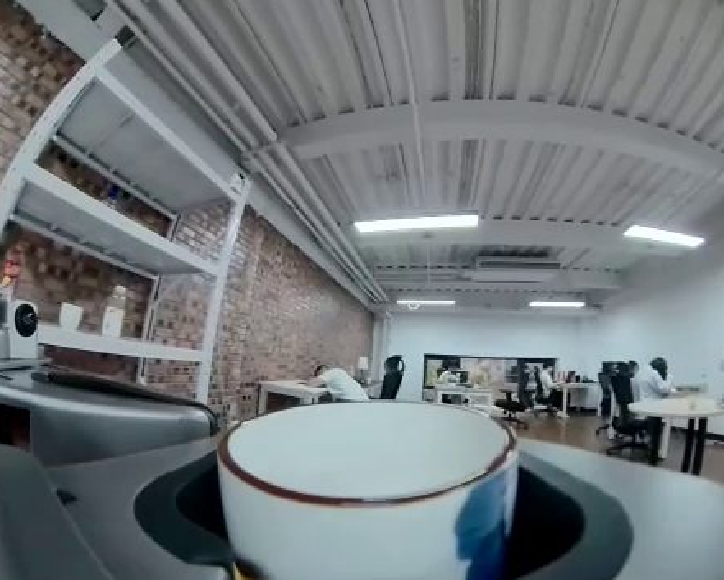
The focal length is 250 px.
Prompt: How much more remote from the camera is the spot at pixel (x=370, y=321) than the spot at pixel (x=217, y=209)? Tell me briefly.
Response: About 3.81 meters.

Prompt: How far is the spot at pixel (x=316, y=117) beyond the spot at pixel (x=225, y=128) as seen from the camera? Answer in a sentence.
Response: It's 0.33 meters farther away.

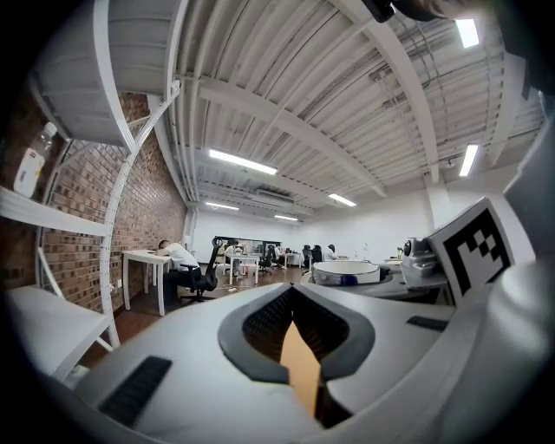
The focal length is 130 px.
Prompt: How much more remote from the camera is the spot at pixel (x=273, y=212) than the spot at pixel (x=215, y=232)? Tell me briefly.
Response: About 0.84 meters.

